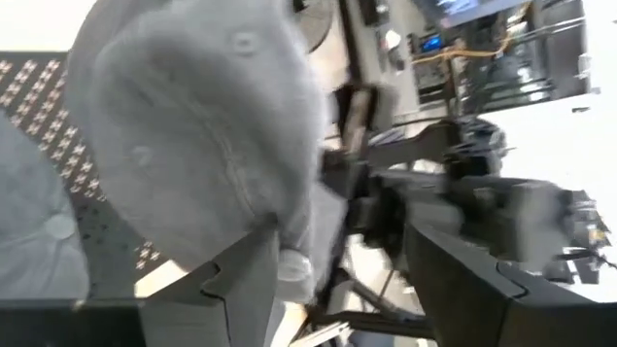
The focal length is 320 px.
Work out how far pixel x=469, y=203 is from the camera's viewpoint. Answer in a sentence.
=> In this image, the depth of pixel x=469, y=203 is roughly 24.3 cm.
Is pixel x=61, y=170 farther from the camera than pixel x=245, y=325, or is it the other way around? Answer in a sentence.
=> Of pixel x=61, y=170 and pixel x=245, y=325, the one farther from the camera is pixel x=61, y=170.
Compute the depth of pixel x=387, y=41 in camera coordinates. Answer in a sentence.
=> Seen from the camera, pixel x=387, y=41 lies at a depth of 108.3 cm.
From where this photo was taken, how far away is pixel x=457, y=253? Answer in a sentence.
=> In camera coordinates, pixel x=457, y=253 has a depth of 7.8 cm.
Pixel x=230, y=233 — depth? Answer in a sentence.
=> The photo places pixel x=230, y=233 at a depth of 12.2 cm.
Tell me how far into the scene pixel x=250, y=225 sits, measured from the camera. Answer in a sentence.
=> Along the camera's viewing axis, pixel x=250, y=225 is 12.1 cm out.
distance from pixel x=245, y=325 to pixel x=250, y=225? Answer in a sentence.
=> The distance separating pixel x=245, y=325 and pixel x=250, y=225 is roughly 5.3 cm.
